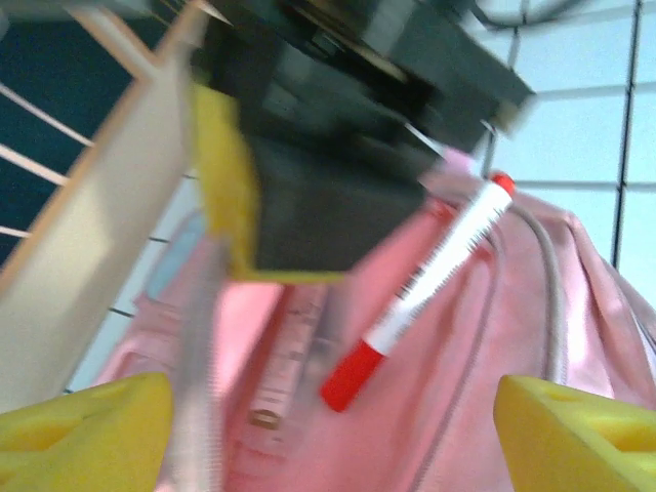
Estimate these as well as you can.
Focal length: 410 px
Suppose the gripper picks items starting from the bottom of the frame and working up. Which of the marker seen at [493, 200] or the red cap seen at [342, 386] does it pick second?
(A) the marker
(B) the red cap
A
Stitching this image onto the right end of a panorama, would the marker seen at [493, 200] sit nearer the stitch line than the far edge?
(A) yes
(B) no
B
A point further along the ray from the marker seen at [493, 200] past the red cap seen at [342, 386] lies on which side of the red cap seen at [342, 386], right or left?
(A) right
(B) left
B
If the image is read out row by row starting from the top, is the marker seen at [493, 200] reached before the red cap seen at [342, 386]?
(A) yes
(B) no
A
